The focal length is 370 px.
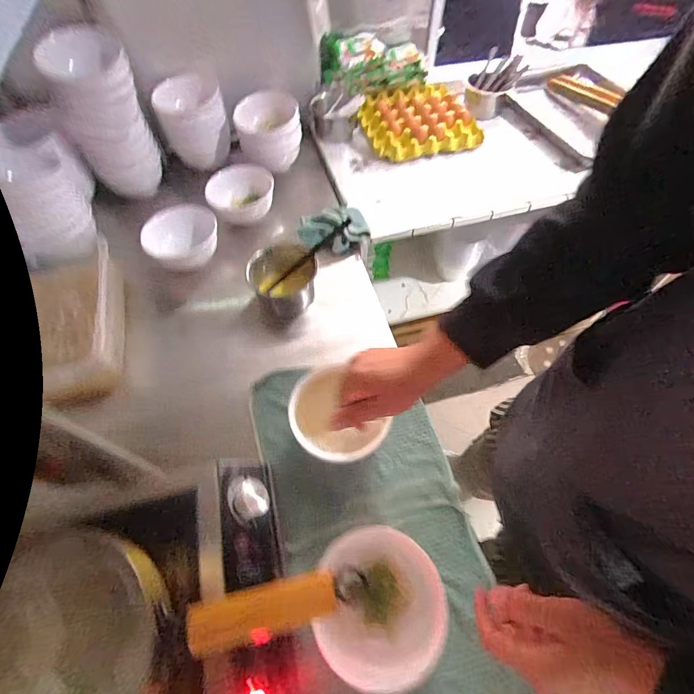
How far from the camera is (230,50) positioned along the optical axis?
1.081 metres

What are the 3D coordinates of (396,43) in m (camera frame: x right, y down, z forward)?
(0.155, -0.957, 1.159)

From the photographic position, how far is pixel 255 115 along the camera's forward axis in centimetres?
90.1

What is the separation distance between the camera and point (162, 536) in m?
0.434

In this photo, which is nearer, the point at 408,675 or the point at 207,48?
the point at 408,675

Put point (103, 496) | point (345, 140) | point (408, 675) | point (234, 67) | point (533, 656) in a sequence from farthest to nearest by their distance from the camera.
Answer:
point (234, 67), point (345, 140), point (103, 496), point (408, 675), point (533, 656)

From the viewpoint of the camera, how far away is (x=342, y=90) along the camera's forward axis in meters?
1.013

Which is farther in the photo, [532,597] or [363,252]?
[363,252]

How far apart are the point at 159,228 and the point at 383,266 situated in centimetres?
65.9

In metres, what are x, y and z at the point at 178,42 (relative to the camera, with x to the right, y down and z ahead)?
(-0.478, -0.866, 1.045)

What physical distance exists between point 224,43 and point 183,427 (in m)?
1.083

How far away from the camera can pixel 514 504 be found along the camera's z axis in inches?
19.69

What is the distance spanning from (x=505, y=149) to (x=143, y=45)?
106.5 cm

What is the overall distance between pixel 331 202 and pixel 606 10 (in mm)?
1697

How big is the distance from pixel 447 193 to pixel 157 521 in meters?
1.074

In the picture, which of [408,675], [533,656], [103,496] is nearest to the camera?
[533,656]

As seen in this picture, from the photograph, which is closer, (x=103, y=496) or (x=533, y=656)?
(x=533, y=656)

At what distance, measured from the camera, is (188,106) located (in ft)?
2.992

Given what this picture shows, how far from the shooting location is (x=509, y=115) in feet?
3.538

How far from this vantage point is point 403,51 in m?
1.105

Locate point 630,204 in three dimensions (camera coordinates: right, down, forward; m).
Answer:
(0.243, -0.123, 0.316)

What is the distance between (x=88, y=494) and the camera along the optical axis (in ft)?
1.413

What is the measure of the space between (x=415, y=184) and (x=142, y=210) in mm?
743
